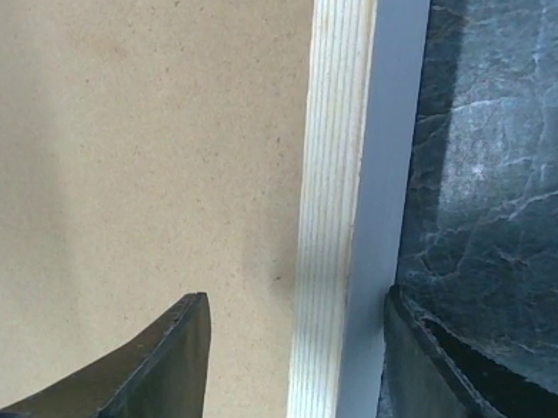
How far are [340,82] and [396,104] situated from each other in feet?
0.043

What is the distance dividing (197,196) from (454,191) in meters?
0.076

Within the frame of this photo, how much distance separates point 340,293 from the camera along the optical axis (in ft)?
0.453

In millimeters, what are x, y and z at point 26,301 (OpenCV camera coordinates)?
(-108, 40, 267)

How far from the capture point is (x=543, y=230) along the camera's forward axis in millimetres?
123

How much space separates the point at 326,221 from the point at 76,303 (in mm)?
138

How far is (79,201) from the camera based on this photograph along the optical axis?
0.727 ft

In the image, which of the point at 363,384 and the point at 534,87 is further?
the point at 363,384

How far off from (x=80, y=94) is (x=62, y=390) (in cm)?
14.0

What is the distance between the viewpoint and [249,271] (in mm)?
170

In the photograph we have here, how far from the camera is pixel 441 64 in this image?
130 mm

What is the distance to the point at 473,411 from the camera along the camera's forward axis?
0.076 metres

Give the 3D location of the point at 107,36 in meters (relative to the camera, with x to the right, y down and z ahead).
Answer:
(-0.052, -0.053, 0.193)

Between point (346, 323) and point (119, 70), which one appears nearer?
point (346, 323)

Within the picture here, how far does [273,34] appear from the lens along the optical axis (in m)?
0.150

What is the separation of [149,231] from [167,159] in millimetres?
27

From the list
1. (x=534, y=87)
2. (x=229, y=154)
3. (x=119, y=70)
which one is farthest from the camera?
(x=119, y=70)

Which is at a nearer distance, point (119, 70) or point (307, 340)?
point (307, 340)

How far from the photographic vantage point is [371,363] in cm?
15.0

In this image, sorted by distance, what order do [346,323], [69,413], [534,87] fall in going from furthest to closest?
[346,323], [534,87], [69,413]

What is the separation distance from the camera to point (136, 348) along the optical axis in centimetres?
10.5

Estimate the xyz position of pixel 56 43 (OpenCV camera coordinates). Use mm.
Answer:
(-74, -55, 211)
